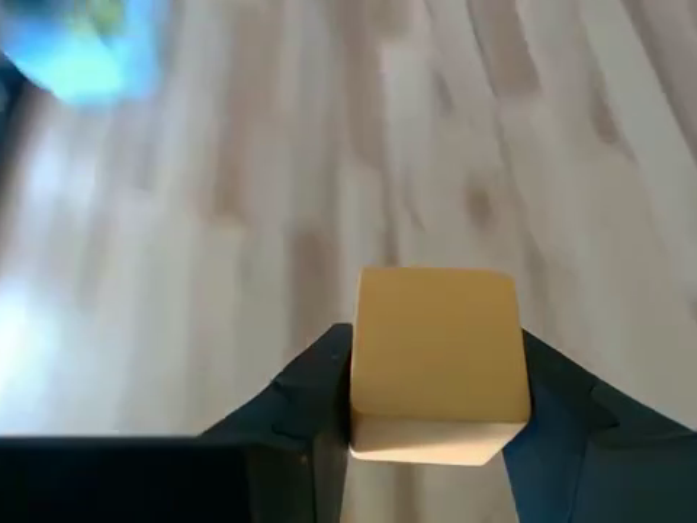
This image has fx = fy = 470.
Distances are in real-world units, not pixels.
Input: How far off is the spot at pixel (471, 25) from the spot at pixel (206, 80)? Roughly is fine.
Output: They're about 27 cm apart.
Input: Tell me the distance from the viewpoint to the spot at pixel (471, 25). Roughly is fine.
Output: 44 cm or so.
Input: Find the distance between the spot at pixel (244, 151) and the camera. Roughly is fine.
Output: Its depth is about 44 cm.
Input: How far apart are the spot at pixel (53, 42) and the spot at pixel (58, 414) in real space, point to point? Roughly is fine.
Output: roughly 40 cm
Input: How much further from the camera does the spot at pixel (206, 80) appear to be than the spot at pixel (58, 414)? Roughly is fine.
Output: 13 cm.
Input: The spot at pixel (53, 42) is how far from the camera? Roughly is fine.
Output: 53 cm from the camera.
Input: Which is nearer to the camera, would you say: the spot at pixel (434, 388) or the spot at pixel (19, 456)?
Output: Should be the spot at pixel (19, 456).
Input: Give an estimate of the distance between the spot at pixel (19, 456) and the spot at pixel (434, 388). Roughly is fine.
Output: They're about 6 cm apart.
